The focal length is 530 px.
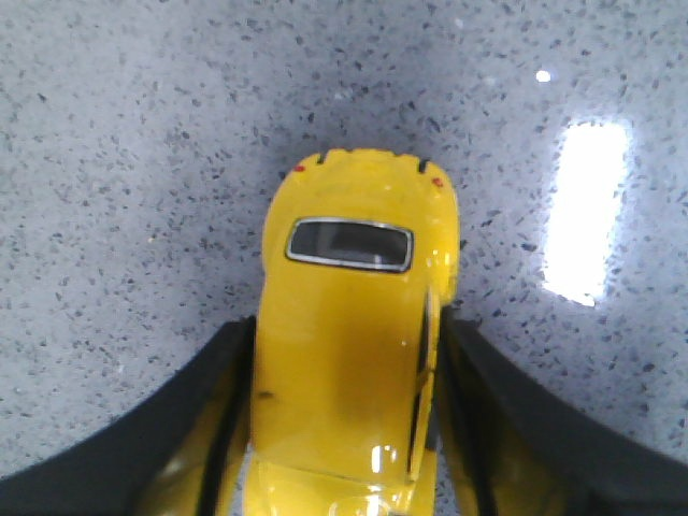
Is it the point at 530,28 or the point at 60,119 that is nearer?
the point at 530,28

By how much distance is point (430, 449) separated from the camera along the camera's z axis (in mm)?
117

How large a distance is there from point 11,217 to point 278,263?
0.434 feet

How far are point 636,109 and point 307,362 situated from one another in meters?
0.113

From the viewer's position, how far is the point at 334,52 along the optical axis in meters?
0.162

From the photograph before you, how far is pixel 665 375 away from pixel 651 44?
91 mm

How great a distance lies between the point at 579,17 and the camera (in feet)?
0.483

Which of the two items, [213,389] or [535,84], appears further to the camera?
[535,84]

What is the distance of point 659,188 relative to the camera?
0.147 meters

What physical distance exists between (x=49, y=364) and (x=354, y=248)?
0.471ft

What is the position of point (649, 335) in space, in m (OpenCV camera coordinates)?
(0.086, 0.028, 0.150)

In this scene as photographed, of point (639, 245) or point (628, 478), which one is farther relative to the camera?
point (639, 245)

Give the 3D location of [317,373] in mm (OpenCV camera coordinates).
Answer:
(-5, 27, 106)

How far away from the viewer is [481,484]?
9.1cm

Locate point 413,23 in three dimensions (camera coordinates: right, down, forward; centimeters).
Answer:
(2.0, -6.3, 15.7)

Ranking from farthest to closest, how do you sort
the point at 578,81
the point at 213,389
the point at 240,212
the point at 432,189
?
1. the point at 240,212
2. the point at 578,81
3. the point at 432,189
4. the point at 213,389

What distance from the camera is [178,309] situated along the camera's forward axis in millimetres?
180

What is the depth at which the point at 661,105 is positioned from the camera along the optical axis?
0.145 m

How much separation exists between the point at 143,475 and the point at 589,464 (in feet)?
0.176

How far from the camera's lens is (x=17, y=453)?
19.9cm

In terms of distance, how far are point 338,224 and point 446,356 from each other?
0.118 ft

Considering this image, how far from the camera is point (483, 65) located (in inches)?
6.05

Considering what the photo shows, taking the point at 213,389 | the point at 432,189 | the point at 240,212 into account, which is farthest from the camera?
the point at 240,212
